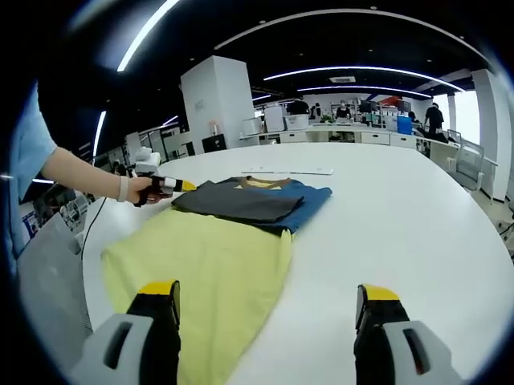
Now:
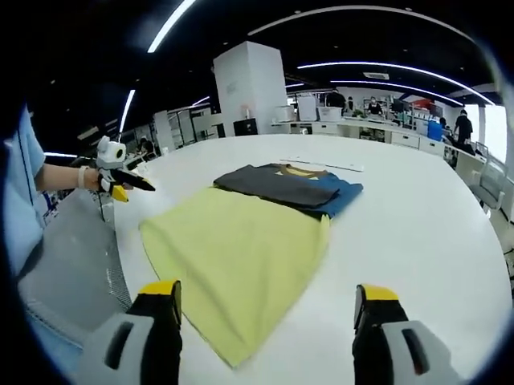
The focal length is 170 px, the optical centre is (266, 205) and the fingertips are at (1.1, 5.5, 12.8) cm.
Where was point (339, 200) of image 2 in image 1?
[303, 208]
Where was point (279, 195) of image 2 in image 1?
[235, 212]
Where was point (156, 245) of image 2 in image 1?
[114, 275]
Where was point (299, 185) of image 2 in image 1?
[259, 198]
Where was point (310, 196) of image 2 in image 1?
[270, 209]
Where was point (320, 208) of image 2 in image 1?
[280, 221]
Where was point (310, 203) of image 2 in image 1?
[269, 217]
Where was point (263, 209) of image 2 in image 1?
[219, 229]
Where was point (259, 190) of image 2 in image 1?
[215, 208]
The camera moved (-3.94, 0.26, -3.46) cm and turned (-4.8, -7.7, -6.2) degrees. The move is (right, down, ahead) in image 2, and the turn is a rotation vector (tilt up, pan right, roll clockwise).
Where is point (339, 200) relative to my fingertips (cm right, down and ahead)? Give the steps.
Same point in image 1: (303, 208)
Lens distortion: too large to triangulate
Estimated depth ≈ 29.7 cm
Right of the camera ≈ 13.6 cm
Down from the camera ≈ -1.1 cm
Offset = (right, down, depth) − fingertips = (13.6, -1.1, 29.7) − (1.1, 5.5, 12.8) = (12.5, -6.6, 16.9) cm
Between the fingers? no
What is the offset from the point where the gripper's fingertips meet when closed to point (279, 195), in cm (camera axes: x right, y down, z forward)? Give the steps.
Same point in image 1: (235, 212)
Lens distortion: small
With the camera's turn undone = (235, 212) rotated by (4.8, 7.7, 6.2) degrees = (258, 196)
Parallax in x = 258 − 279 = -21 px
Pixels from centre = 258 − 266 = -8 px
Depth = (focal length × move right − pixels from centre × move ahead) / parallax = (170 × (-3.94) − (-8) × (-3.46)) / (-21) = (-669.8 − 27.68) / (-21) = -697.48 / (-21) = 33.2 cm
Right of the camera ≈ 2.5 cm
Down from the camera ≈ -2.1 cm
Offset = (right, down, depth) − fingertips = (2.5, -2.1, 33.2) − (1.1, 5.5, 12.8) = (1.4, -7.6, 20.4) cm
Between the fingers? no
